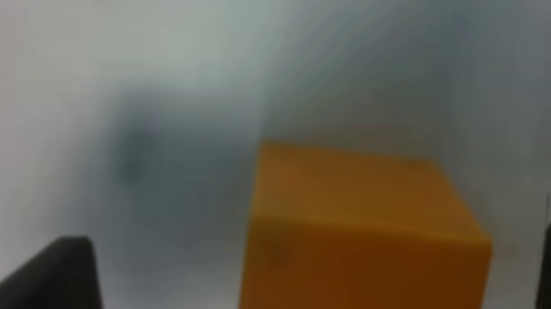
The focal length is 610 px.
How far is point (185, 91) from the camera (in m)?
0.124
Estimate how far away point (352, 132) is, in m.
0.127
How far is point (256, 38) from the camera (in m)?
0.123
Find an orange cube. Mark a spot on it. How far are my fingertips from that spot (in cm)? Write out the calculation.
Where the fingertips would meet: at (312, 265), depth ≈ 12.0 cm
Orange cube: at (357, 257), depth ≈ 9.3 cm
Ahead = object depth - fingertip depth = 9.3 - 12.0 = -2.7 cm
Right of the fingertips ≈ 0.6 cm
Down from the fingertips ≈ -0.8 cm
Straight-line distance = √(ahead² + right² + down²) = √((-2.7)² + 0.6² + (-0.8)²) = 2.9 cm
